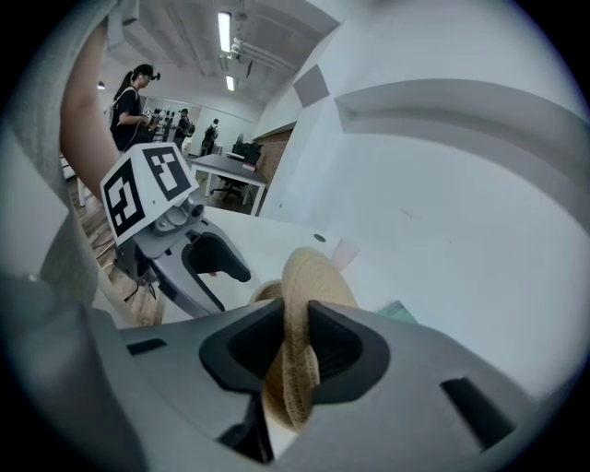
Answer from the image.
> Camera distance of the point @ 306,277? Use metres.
Roughly 0.120 m from the viewpoint.
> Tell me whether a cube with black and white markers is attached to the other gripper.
Yes, a white cube with black square markers is attached to it.
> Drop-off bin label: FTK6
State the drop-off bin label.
FTK6
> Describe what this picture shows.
A gripper holds a tan woven item over a white surface, with another marker-topped gripper nearby and people standing in the room behind.
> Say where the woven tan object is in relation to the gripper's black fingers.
The woven tan object is between the gripper's two black fingers.
